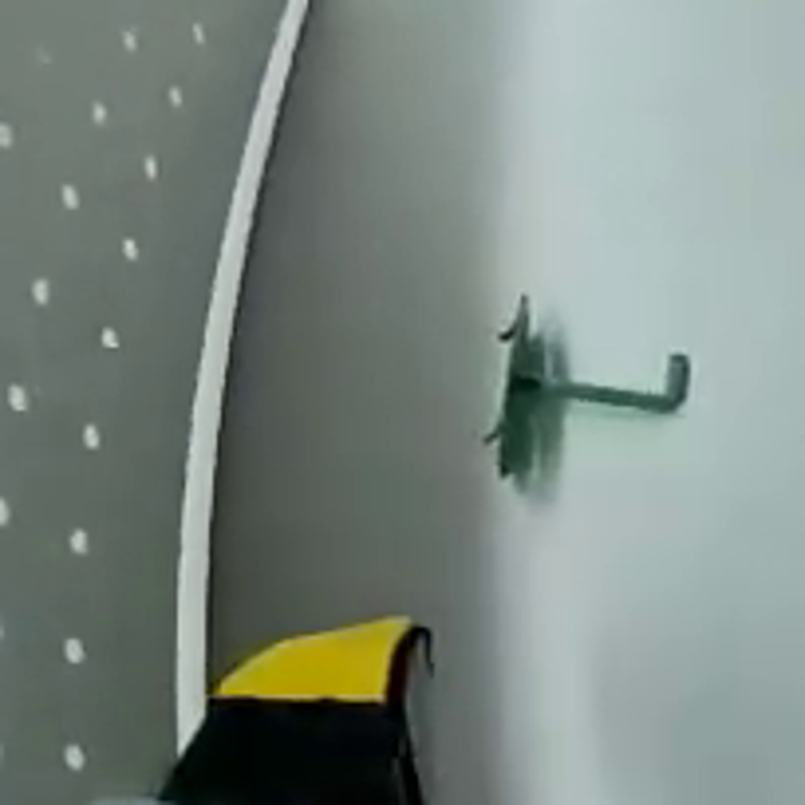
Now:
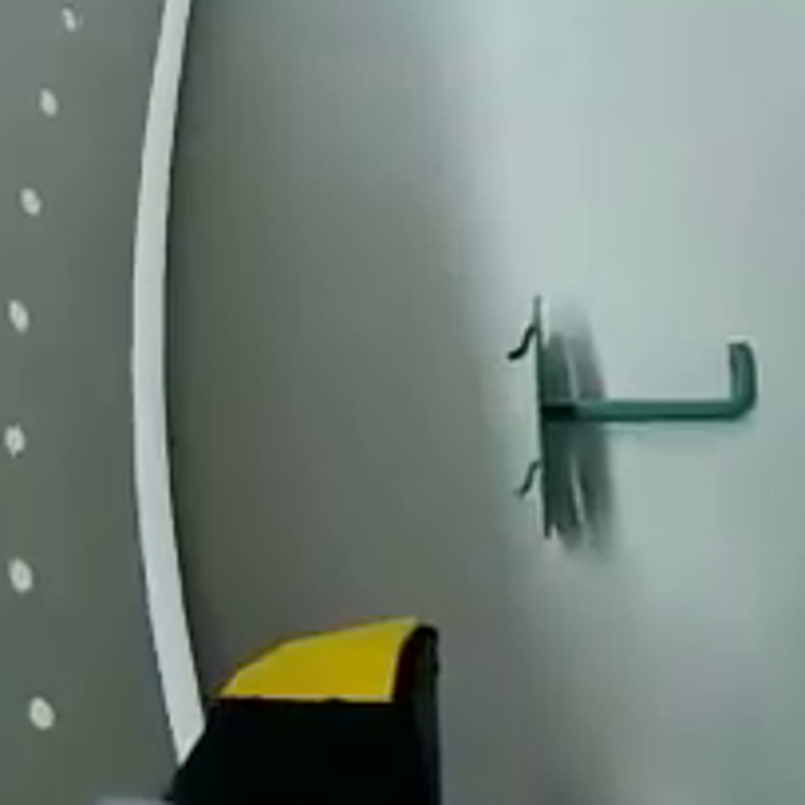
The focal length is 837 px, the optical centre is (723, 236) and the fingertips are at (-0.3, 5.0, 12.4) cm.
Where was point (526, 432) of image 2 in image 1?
[497, 397]
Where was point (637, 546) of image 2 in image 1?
[574, 499]
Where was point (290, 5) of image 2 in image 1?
[379, 56]
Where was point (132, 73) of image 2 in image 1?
[233, 98]
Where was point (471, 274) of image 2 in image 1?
[486, 276]
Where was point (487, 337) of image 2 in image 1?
[488, 325]
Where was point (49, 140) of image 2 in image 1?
[125, 145]
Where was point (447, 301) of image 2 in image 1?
[463, 295]
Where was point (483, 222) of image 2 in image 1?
[506, 236]
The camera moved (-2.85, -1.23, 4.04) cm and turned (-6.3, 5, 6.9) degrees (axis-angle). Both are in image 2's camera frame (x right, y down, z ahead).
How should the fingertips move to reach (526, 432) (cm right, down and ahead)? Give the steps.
In image 1: (497, 397)
Lens distortion: small
Without the rotation = (497, 397) rotated by (6.3, -5, -6.9) degrees = (437, 337)
Parallax in y = 337 − 432 = -95 px
Pixels from centre = 337 − 236 = 101 px
Depth = (focal length × move down − pixels from centre × move ahead) ÷ parallax = (837 × (-1.23) − 101 × 4.04) ÷ (-95) = (-1029.51 − 408.04) ÷ (-95) = -1437.55 ÷ (-95) = 15.1 cm
Right of the camera ≈ -3.7 cm
Down from the camera ≈ 3.7 cm
From the fingertips = (right, down, depth) − fingertips = (-3.7, 3.7, 15.1) − (-0.3, 5.0, 12.4) = (-3.4, -1.3, 2.7) cm
Between the fingers? no
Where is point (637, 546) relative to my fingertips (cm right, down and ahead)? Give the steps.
In image 1: (574, 499)
Lens distortion: noticeable, but triangulation still works here
Without the rotation = (574, 499) rotated by (6.3, -5, -6.9) degrees = (530, 425)
Parallax in y = 425 − 546 = -121 px
Pixels from centre = 425 − 236 = 189 px
Depth = (focal length × move down − pixels from centre × move ahead) ÷ parallax = (837 × (-1.23) − 189 × 4.04) ÷ (-121) = (-1029.51 − 763.56) ÷ (-121) = -1793.07 ÷ (-121) = 14.8 cm
Right of the camera ≈ -1.6 cm
Down from the camera ≈ 5.8 cm
From the fingertips = (right, down, depth) − fingertips = (-1.6, 5.8, 14.8) − (-0.3, 5.0, 12.4) = (-1.3, 0.8, 2.4) cm
Between the fingers? no
